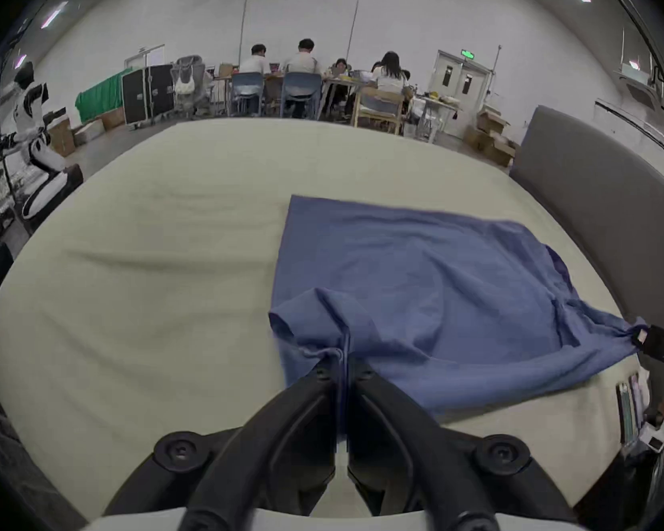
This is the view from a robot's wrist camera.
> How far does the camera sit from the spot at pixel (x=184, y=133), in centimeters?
80.7cm or so.
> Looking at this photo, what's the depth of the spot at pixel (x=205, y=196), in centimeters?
That's 42.0cm.
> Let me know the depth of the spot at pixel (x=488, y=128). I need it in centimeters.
Its depth is about 413.7cm.
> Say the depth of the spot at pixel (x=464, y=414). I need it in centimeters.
Depth: 17.6cm.
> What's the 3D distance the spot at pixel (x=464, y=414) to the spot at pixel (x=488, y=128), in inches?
Roughly 258.5in.
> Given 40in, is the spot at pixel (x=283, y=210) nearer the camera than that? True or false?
true
